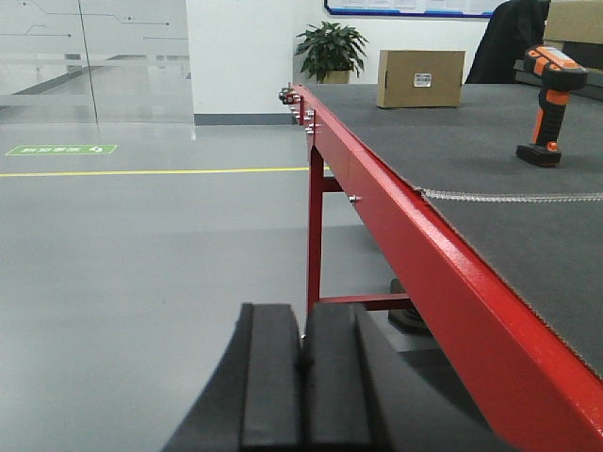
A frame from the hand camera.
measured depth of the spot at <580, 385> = 0.30 m
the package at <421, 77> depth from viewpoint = 1.30 m
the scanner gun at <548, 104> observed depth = 0.76 m
